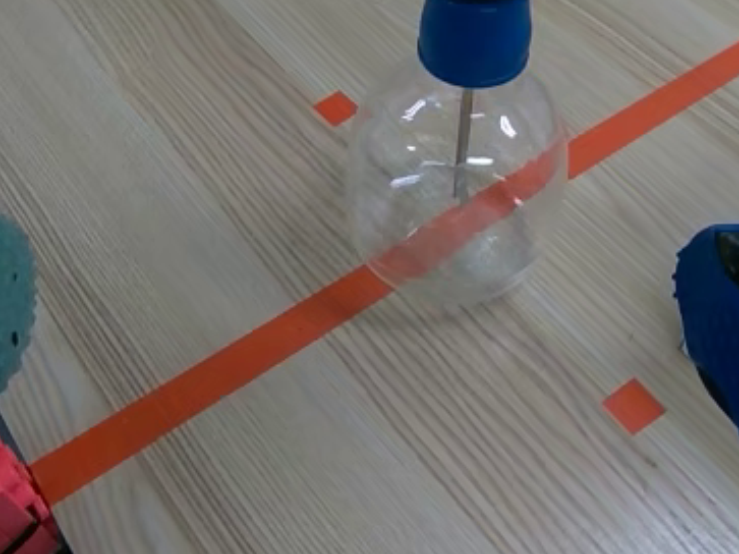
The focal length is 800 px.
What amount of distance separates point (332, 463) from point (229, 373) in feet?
0.196

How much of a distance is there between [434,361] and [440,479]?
5.2 centimetres

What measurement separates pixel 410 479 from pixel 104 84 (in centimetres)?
27.5

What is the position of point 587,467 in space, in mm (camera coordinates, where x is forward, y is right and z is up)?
(318, 87, -76)

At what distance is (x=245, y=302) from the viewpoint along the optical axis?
363 mm

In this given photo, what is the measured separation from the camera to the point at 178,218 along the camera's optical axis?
389 millimetres

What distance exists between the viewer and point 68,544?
0.305 m

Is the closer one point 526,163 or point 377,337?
point 526,163

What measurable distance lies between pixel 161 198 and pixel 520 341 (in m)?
0.186

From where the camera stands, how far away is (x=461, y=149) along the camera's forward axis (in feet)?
0.952

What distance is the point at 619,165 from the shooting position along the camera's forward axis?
1.334 feet

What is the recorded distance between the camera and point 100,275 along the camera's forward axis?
37.1 centimetres

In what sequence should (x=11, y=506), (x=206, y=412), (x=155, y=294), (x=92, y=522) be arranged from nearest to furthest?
1. (x=11, y=506)
2. (x=92, y=522)
3. (x=206, y=412)
4. (x=155, y=294)

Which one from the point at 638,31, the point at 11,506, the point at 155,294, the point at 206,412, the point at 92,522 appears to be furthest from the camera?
the point at 638,31

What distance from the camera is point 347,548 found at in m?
0.302

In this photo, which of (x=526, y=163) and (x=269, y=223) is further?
(x=269, y=223)

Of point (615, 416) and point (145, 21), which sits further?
point (145, 21)

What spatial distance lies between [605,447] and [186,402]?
17.2 centimetres

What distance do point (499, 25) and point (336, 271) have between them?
0.150 m

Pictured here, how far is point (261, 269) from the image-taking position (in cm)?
37.2

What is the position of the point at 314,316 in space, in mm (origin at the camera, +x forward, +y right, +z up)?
(358, -24, -17)

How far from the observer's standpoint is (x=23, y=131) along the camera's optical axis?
42.2 cm

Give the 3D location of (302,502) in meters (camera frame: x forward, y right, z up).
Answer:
(0.312, -0.025, -0.086)
